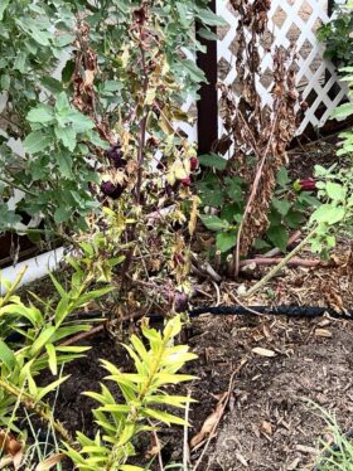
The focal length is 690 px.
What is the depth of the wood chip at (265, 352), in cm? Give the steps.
Opposite edges: (252, 348), (276, 356)
True size: about 9.2 cm
Size in pixels = sqrt((276 - 252)^2 + (356 - 348)^2) = 25 px
Distance = focal length * true size / size in pixels = 690 * 9.2 / 25 = 253.9 cm
